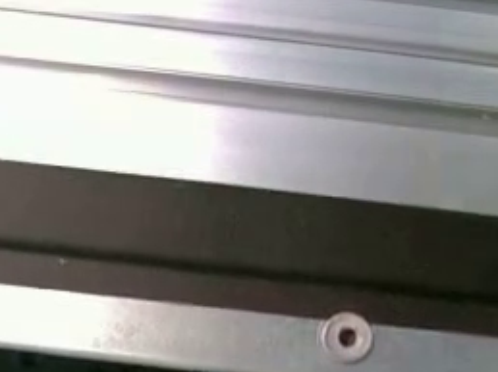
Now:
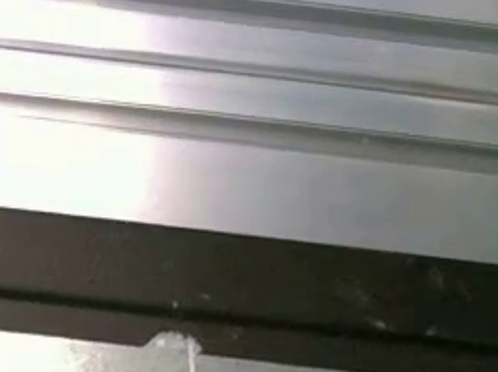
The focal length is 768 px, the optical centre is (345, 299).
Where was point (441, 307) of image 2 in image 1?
moved
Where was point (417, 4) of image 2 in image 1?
out of view
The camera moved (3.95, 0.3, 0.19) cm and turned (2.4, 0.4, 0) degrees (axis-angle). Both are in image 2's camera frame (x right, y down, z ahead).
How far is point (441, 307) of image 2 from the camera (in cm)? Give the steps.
Match in image 1: it moved, so can't triangulate
Estimated depth ≈ 7.3 cm
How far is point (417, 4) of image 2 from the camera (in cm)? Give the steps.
Match in image 1: out of view, so can't triangulate
Estimated depth ≈ 25.2 cm
